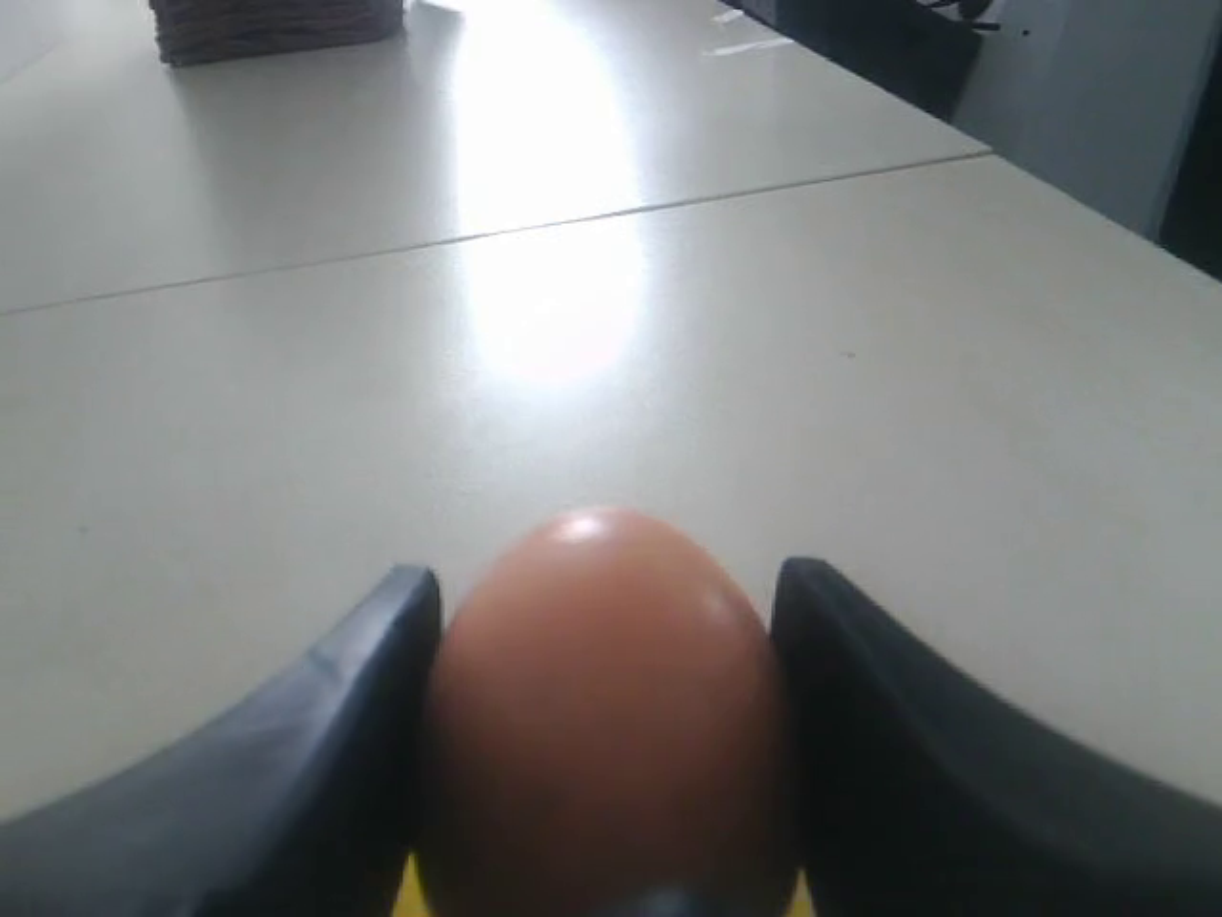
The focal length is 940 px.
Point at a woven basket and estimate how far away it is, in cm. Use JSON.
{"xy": [197, 29], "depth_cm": 86.5}
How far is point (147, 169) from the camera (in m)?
0.614
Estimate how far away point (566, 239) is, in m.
0.463
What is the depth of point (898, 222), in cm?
44.4
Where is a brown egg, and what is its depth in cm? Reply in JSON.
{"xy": [608, 746], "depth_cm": 8.9}
